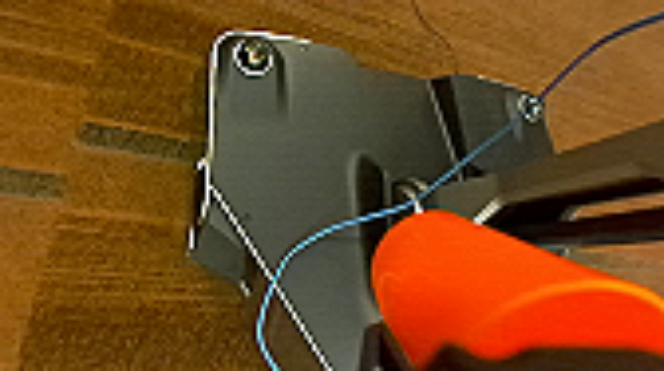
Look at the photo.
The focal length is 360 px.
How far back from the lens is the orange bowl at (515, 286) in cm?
Roughly 11.3cm.
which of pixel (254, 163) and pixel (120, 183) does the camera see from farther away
Pixel (120, 183).
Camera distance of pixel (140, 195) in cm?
Roughly 62.8cm.
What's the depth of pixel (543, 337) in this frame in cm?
Roughly 12.7cm.
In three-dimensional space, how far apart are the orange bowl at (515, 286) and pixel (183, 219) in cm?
Roughly 60.1cm.
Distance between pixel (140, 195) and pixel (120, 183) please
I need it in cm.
Roughly 3.9cm.
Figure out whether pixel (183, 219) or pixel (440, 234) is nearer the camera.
Pixel (440, 234).
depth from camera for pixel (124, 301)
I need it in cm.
Roughly 61.4cm.
